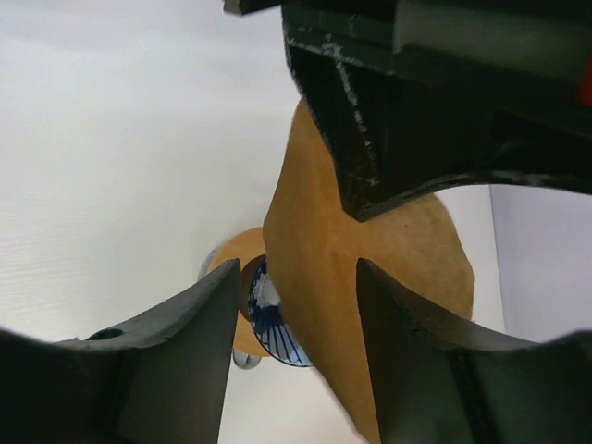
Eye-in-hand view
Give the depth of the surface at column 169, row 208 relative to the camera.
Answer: About 40.1 cm
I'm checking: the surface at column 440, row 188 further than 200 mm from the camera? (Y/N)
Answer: N
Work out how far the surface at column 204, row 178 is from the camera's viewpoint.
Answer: About 41.9 cm
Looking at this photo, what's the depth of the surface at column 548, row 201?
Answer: About 55.3 cm
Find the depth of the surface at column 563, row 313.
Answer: About 54.0 cm
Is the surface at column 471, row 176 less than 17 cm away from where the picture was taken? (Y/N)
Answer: Y
